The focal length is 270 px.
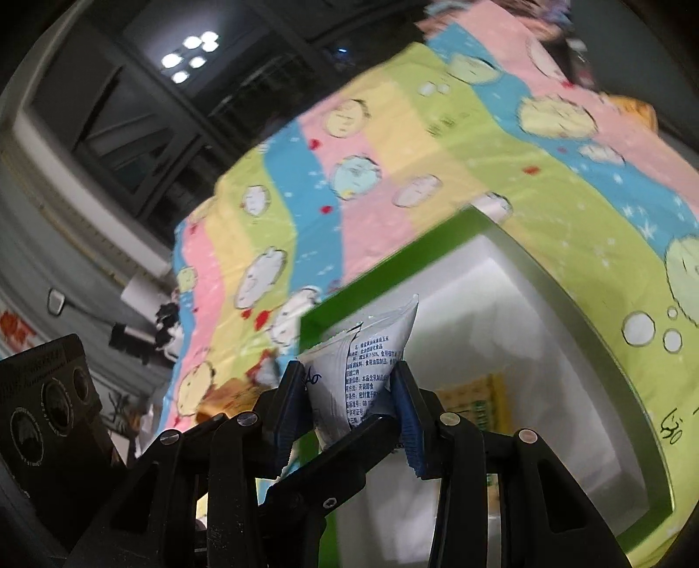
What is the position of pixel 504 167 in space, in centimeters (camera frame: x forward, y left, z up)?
(30.5, -22.5, 18.9)

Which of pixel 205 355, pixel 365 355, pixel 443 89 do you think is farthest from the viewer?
pixel 205 355

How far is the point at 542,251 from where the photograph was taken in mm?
210

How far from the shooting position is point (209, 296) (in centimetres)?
66.0

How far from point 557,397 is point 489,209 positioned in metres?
0.23

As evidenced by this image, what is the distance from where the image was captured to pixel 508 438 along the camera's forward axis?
69mm

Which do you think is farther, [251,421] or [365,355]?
[365,355]

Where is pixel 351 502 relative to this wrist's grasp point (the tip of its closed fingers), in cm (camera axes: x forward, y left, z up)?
(5.0, -0.2, -13.3)

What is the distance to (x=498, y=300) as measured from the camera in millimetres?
213

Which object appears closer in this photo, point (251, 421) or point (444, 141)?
point (251, 421)

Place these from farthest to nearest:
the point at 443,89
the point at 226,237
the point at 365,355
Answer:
the point at 226,237
the point at 443,89
the point at 365,355

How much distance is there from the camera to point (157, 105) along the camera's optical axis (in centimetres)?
75.0

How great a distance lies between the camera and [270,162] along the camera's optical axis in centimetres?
55.5

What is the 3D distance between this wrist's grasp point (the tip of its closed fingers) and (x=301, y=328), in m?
0.14

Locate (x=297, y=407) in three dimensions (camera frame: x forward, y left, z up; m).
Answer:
(0.099, 0.020, -0.042)

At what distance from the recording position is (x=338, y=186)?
52.8cm

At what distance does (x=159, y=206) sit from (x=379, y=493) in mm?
1524

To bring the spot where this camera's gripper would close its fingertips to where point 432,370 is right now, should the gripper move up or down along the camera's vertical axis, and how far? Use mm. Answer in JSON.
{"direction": "down", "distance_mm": 24}

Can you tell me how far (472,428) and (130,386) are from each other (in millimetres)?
2596

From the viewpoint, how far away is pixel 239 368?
41.7 cm

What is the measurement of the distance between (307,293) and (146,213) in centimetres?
131.5

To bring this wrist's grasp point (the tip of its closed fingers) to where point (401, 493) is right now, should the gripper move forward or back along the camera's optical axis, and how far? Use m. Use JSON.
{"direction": "forward", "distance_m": 0.034}

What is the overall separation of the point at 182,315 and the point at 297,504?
743 mm

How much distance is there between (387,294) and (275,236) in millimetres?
420

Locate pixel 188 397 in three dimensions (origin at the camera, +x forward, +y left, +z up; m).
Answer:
(0.465, 0.331, -0.205)

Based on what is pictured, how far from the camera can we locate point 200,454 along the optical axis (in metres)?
0.07
